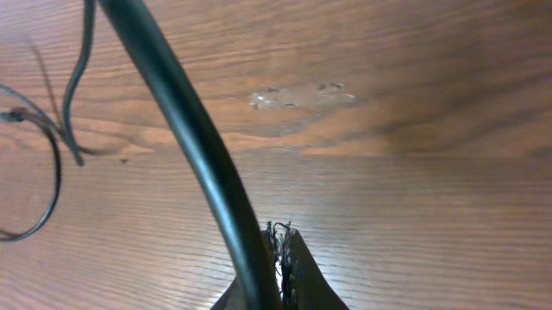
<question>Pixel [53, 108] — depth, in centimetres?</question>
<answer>31.2 centimetres</answer>
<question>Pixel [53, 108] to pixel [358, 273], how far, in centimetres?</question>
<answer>35.5 centimetres</answer>
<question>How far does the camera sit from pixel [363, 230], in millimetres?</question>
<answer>195 millimetres</answer>
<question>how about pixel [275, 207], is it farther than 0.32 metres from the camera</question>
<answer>No</answer>
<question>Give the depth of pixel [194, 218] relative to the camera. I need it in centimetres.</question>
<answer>24.0 centimetres</answer>
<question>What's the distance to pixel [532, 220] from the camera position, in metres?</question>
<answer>0.164 metres</answer>
